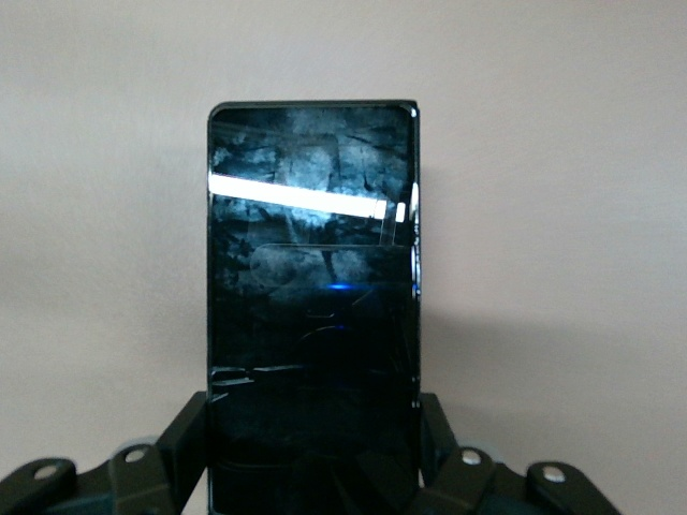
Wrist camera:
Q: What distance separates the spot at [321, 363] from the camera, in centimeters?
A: 13.5 centimetres
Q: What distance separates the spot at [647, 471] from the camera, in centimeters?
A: 20.6 centimetres
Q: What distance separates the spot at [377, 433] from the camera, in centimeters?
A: 13.5 centimetres
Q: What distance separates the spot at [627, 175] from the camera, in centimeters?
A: 20.1 centimetres
